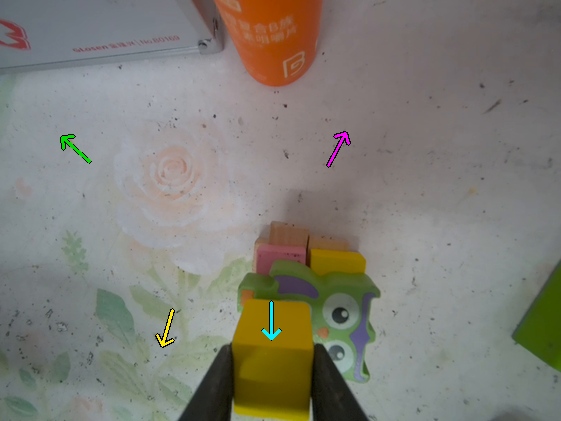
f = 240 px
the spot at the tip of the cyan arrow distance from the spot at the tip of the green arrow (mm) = 219
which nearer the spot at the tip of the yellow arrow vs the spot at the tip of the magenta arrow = spot at the tip of the magenta arrow
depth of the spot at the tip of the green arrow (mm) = 183
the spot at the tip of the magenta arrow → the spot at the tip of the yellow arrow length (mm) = 216
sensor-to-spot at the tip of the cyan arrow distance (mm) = 87
